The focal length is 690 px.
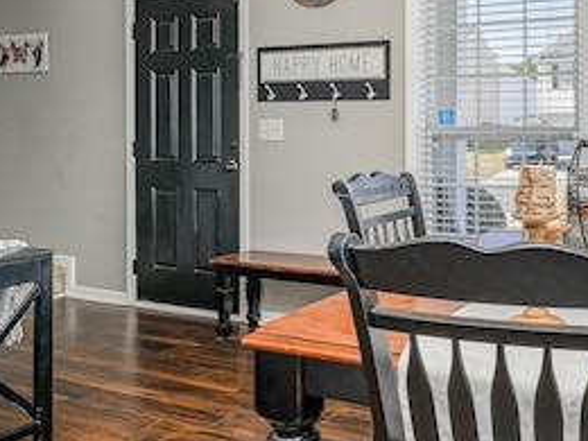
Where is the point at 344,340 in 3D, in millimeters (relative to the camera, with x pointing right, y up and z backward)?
(108, -232, -1413)

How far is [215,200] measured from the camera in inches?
185

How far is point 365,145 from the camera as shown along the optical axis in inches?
154

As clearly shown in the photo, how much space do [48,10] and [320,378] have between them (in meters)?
4.76

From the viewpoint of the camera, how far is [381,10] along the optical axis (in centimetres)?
375

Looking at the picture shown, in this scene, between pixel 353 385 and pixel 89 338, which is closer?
pixel 353 385

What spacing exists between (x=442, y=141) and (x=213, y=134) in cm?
164

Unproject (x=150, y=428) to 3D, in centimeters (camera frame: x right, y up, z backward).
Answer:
(-52, -80, -306)

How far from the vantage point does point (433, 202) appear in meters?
3.73

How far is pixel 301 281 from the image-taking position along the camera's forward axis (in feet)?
12.9

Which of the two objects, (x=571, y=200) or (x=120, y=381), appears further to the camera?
(x=120, y=381)

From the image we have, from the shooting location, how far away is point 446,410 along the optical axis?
1.10 meters

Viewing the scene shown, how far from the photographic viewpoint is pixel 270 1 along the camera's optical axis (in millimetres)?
4262

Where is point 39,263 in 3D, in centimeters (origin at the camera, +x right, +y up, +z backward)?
(-88, -13, -285)

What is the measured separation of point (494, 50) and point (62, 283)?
361cm

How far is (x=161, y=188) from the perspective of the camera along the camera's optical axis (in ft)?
16.3

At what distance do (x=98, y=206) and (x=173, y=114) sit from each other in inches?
37.1

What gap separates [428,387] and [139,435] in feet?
7.06

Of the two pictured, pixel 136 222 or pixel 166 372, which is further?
pixel 136 222

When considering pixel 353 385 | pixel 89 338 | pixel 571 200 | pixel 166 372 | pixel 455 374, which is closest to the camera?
pixel 455 374

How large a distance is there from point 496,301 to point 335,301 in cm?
83

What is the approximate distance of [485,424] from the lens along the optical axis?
1.08m

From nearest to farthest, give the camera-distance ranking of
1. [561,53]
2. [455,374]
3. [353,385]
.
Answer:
[455,374] < [353,385] < [561,53]
